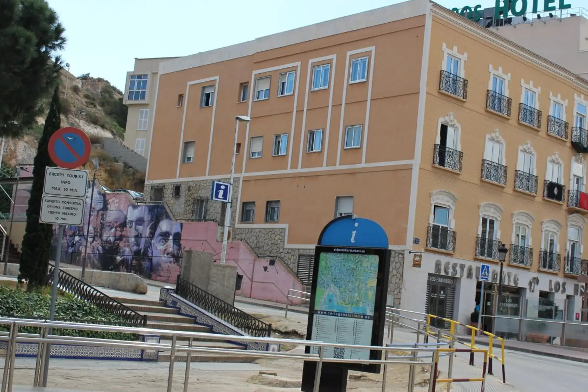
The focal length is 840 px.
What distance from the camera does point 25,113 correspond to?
1788 centimetres

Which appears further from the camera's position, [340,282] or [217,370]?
[217,370]

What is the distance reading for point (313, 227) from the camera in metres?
42.2

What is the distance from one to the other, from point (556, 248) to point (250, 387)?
35.0 meters

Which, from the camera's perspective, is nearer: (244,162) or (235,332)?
(235,332)

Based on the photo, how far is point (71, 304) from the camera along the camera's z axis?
743 inches

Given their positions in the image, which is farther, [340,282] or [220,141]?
[220,141]

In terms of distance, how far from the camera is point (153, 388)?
12915 millimetres

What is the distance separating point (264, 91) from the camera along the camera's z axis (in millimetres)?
47378

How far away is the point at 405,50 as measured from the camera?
39.6 meters

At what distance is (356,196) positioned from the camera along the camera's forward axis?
4079 centimetres

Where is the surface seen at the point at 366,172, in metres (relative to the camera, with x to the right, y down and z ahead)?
(3.50, -1.13, 40.60)

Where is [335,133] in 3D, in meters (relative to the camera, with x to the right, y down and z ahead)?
(2.10, -3.17, 42.43)

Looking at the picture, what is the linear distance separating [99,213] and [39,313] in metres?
34.5

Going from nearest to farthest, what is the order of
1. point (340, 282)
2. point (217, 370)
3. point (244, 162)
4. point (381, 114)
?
point (340, 282), point (217, 370), point (381, 114), point (244, 162)

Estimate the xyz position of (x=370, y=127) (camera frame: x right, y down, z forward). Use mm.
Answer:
(3720, -3341, 40862)

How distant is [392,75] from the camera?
40.1m

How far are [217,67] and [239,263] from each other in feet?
44.7

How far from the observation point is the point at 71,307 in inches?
738

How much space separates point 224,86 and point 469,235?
17.8m

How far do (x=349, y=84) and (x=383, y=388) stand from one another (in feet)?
99.1

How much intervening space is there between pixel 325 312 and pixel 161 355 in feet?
16.2

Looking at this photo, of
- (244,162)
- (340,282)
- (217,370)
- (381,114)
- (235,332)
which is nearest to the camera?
(340,282)
